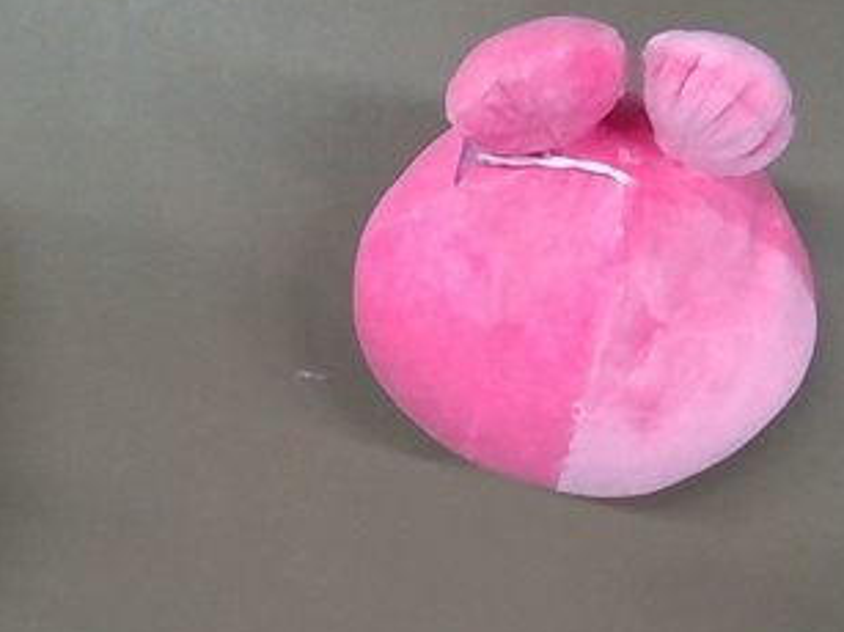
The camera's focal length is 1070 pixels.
Does the toy near [586, 287] need moving right or left to be centred horizontally in the frame?
A) right
B) left
=> B)
Is the toy near [586, 287] broader than 0.09 m?
A) No
B) Yes
=> B)
